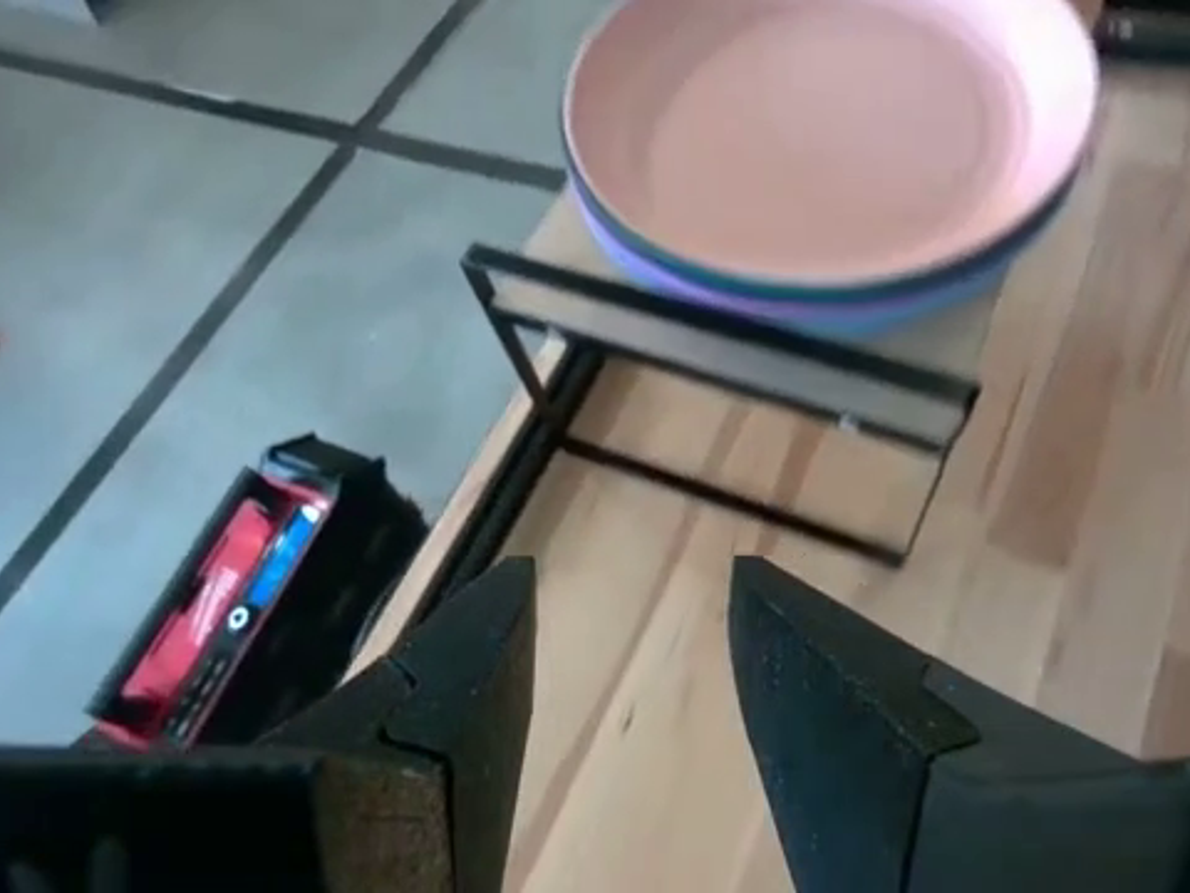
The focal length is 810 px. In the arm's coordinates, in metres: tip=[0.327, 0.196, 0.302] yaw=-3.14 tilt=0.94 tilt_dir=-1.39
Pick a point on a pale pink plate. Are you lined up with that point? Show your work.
Pale pink plate: at (821, 140)
Going straight down, the gripper lands at: (755, 853)
Gap right in the picture ≈ 0.064 m
Gap up in the picture ≈ 0.236 m
Picture right, in the arm's axes = (cos(yaw), sin(yaw)) = (cos(-3.14), sin(-3.14)) = (-1.000, -0.002)
Picture up, in the arm's axes = (-sin(yaw), cos(yaw)) = (0.002, -1.000)
Move = gap right × picture right + gap up × picture up = 0.064 × (-1.000, -0.002) + 0.236 × (0.002, -1.000) = (-0.064, -0.236) m
New position = tip + move = (0.327, 0.196) + (-0.064, -0.236) = (0.263, -0.040) m
Distance to move = √((-0.064)² + (-0.236)²) = 0.245 m
Lined up (within 0.02 m)? 0.245 ≥ 0.02, so no
